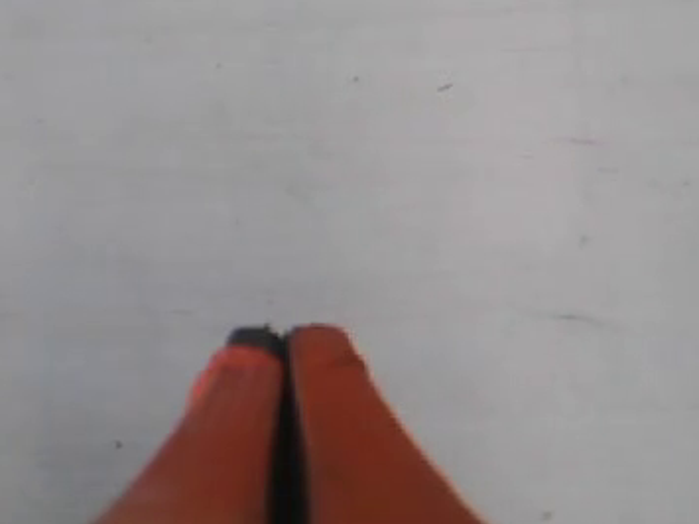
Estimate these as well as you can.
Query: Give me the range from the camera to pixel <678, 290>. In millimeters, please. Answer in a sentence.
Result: It's roughly 236 millimeters from the lens.
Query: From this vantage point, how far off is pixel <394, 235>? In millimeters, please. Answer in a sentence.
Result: It's 239 millimeters away.
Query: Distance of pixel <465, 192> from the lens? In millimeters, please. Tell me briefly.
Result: About 236 millimeters from the camera.
